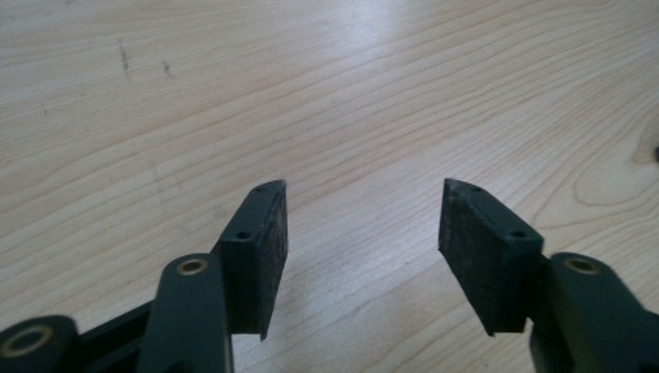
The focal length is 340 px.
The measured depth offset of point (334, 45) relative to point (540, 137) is 33mm.
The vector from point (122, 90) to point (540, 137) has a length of 221mm.
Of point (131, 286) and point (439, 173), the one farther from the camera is point (439, 173).
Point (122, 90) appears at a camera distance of 181mm.
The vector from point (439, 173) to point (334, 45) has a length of 103mm.
